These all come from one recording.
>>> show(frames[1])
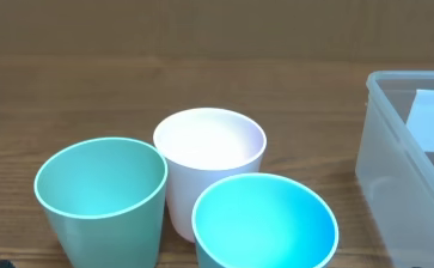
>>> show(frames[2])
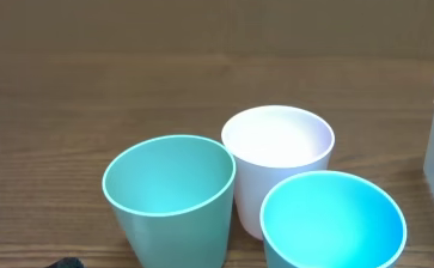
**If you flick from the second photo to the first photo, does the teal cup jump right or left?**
left

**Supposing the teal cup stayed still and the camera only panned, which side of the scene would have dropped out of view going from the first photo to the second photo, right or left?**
right

